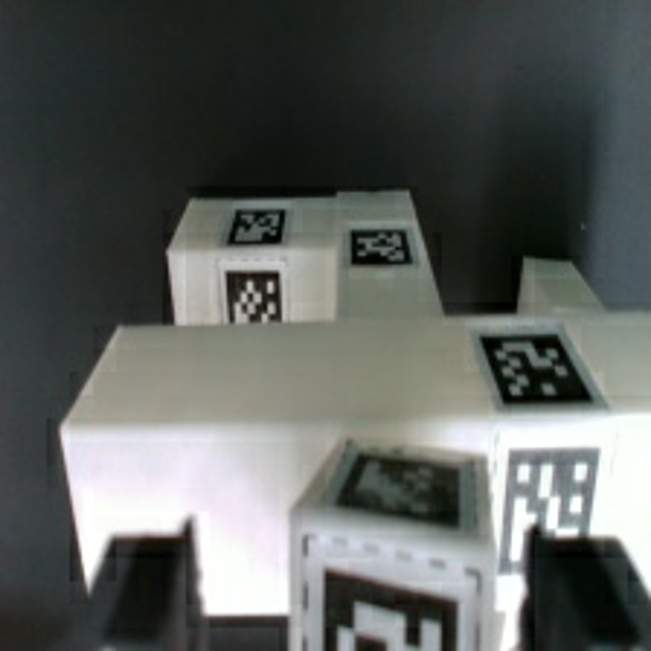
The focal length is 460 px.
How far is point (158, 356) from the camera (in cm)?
11.5
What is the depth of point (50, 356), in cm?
20.8
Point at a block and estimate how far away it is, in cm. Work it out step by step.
Location: (390, 547)
Edge pixels: (294, 546), (492, 546)
Size in the image = 492 - 294 = 198 px
Physical size ≈ 3.0 cm
Distance from the camera = focal length × physical size / size in the image = 460 × 3.0 / 198 = 7.0 cm
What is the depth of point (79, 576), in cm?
23.7
